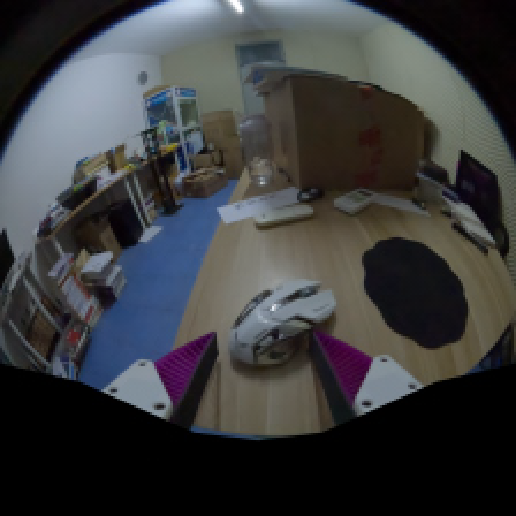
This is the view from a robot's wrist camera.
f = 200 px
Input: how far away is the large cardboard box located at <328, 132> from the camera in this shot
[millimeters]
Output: 390 millimetres.
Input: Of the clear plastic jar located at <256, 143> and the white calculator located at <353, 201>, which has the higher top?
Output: The clear plastic jar.
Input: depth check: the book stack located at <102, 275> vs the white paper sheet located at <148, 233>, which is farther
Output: The white paper sheet.
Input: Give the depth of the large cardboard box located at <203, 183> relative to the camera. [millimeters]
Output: 2442 millimetres.
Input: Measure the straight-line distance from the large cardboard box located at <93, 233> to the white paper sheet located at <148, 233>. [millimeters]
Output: 695 millimetres.
